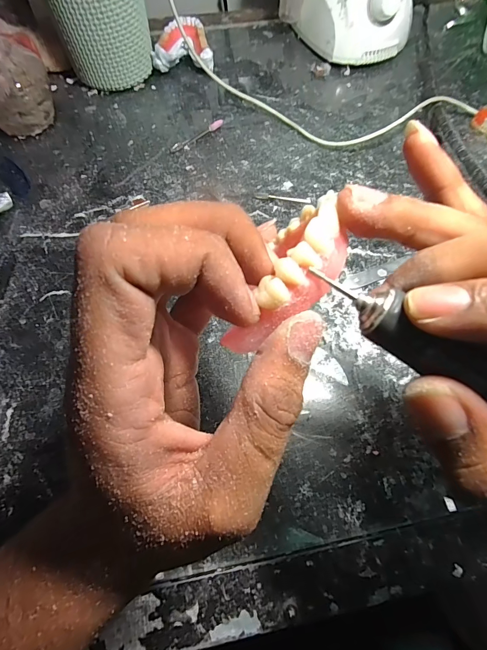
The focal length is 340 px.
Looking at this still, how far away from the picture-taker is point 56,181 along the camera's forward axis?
31.1 cm

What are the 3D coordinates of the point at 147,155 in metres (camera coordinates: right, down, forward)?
(-0.093, -0.165, 0.328)

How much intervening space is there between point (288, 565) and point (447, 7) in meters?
0.656

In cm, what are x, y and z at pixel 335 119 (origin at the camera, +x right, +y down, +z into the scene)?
(9.6, -21.6, 35.4)

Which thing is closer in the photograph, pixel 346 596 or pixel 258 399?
pixel 258 399

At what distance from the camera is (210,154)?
33.0 cm

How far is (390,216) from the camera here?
0.102 metres

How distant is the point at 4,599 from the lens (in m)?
0.126

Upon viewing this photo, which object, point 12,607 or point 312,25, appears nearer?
point 12,607

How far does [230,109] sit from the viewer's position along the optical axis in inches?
14.03

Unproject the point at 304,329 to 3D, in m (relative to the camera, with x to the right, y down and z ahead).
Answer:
(0.018, 0.001, 0.100)

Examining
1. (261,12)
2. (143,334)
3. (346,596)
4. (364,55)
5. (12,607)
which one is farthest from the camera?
(261,12)

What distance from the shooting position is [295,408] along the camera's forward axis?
99mm

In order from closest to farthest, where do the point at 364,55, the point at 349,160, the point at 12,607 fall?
the point at 12,607, the point at 349,160, the point at 364,55

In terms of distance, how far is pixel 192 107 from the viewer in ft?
1.174

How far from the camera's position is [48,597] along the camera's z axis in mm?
123

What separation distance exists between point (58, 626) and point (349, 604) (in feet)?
0.496

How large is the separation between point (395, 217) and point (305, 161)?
258 millimetres

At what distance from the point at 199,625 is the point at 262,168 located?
1.135 ft

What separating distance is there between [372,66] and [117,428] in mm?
478

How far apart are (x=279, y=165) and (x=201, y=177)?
76mm

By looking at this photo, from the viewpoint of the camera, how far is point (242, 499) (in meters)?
0.096

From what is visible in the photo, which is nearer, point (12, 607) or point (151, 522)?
point (151, 522)
